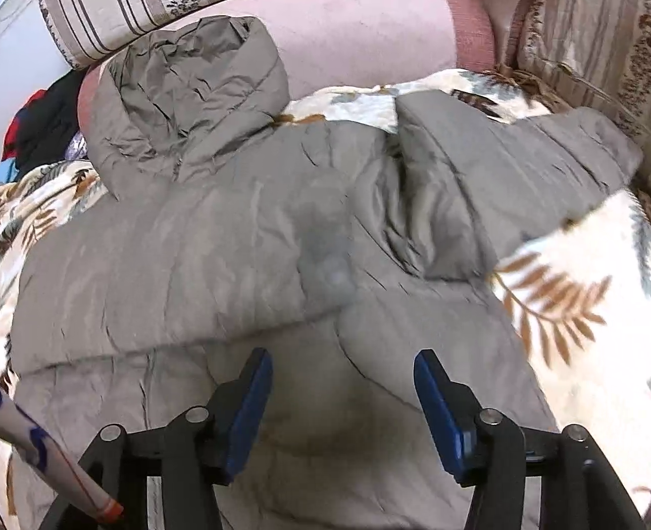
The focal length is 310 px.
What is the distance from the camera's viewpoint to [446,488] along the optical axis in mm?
133

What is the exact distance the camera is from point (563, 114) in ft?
1.012

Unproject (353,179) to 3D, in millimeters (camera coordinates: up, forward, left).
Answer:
(80, 284, -25)

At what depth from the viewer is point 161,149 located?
34.4cm

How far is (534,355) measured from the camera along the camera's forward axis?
193mm

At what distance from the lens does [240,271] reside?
250mm

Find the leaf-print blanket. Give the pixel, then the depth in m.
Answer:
(600, 329), 0.184 m

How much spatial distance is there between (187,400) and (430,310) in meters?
0.185

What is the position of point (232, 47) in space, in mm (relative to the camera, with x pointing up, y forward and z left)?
(307, 349, 136)

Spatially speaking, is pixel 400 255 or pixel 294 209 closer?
pixel 400 255

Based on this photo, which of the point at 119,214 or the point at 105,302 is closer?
the point at 105,302

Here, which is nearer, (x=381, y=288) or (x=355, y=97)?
(x=381, y=288)

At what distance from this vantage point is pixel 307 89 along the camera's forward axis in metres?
0.457

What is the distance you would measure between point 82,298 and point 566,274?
485 millimetres

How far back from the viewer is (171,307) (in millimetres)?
241

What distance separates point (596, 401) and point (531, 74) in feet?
1.705

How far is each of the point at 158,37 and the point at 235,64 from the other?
169mm

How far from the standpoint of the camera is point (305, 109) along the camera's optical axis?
421mm
